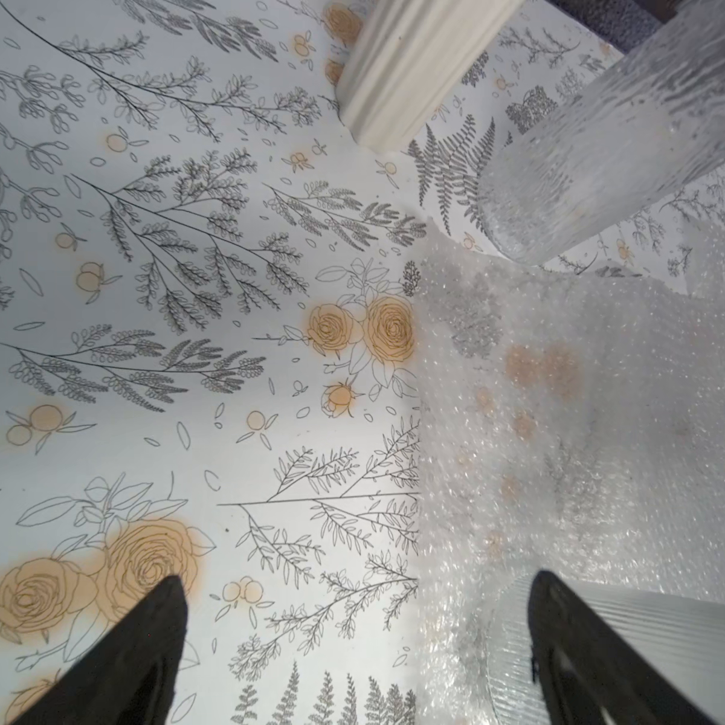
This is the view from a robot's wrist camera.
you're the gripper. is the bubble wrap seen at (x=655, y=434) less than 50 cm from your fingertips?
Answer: yes
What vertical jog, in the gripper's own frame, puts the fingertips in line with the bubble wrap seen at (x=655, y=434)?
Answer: 11.5 cm down
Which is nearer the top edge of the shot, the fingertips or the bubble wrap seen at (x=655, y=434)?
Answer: the bubble wrap seen at (x=655, y=434)
